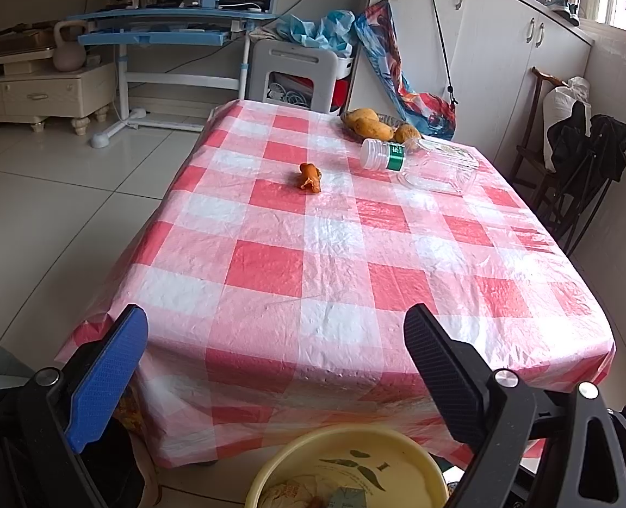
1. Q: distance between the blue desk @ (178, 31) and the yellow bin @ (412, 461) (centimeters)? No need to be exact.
120 cm
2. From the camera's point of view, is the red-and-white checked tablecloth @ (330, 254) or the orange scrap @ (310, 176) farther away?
The orange scrap
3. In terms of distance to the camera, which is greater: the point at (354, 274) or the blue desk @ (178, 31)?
The blue desk @ (178, 31)
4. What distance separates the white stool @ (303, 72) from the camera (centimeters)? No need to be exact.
114 cm
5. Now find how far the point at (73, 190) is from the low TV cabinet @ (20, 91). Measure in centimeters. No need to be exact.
80 cm
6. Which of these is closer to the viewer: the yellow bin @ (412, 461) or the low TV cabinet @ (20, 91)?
The yellow bin
